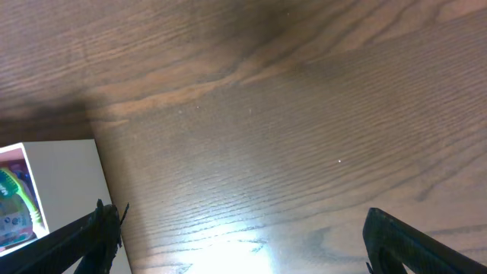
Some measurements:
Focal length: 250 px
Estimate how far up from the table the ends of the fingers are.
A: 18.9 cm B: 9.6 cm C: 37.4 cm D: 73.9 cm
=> A
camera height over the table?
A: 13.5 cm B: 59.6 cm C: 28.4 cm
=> C
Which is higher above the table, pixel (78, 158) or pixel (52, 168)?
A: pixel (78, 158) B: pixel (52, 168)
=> B
